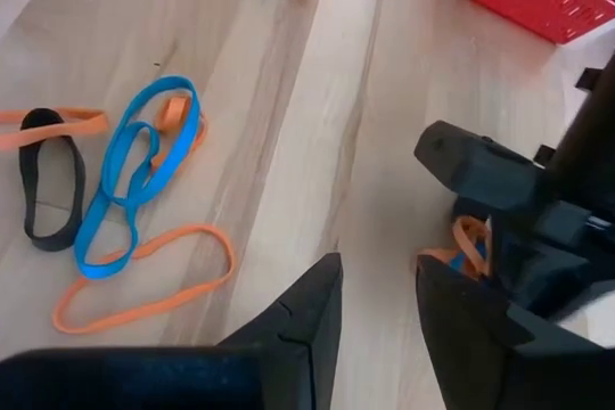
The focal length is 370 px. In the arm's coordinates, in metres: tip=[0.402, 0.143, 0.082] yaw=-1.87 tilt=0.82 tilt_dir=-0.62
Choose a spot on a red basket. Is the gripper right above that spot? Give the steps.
Red basket: pixel (560, 18)
Going straight down, the gripper lands at: (308, 310)
Error right in the picture ≈ 0.214 m
Error up in the picture ≈ 0.259 m
Picture right, in the arm's axes = (cos(yaw), sin(yaw)) = (cos(-1.87), sin(-1.87)) = (-0.295, -0.956)
Picture up, in the arm's axes = (-sin(yaw), cos(yaw)) = (0.956, -0.295)
Move = error right × picture right + error up × picture up = 0.214 × (-0.295, -0.956) + 0.259 × (0.956, -0.295) = (0.184, -0.281) m
Goal = tip + move = (0.402, 0.143) + (0.184, -0.281) = (0.586, -0.138) m
Length of the move = √(0.184² + (-0.281)²) = 0.336 m
Lined up (within 0.02 m)? 0.336 ≥ 0.02, so no
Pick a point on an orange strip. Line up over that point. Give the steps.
Orange strip: pixel (89, 124)
Going straight down, the gripper lands at: (308, 310)
Error right in the picture ≈ -0.107 m
Error up in the picture ≈ 0.069 m
Picture right, in the arm's axes = (cos(yaw), sin(yaw)) = (cos(-1.87), sin(-1.87)) = (-0.295, -0.956)
Picture up, in the arm's axes = (-sin(yaw), cos(yaw)) = (0.956, -0.295)
Move = error right × picture right + error up × picture up = -0.107 × (-0.295, -0.956) + 0.069 × (0.956, -0.295) = (0.098, 0.082) m
Goal = tip + move = (0.402, 0.143) + (0.098, 0.082) = (0.500, 0.225) m
Length of the move = √(0.098² + 0.082²) = 0.128 m
Already lined up (within 0.02 m)? 0.128 ≥ 0.02, so no
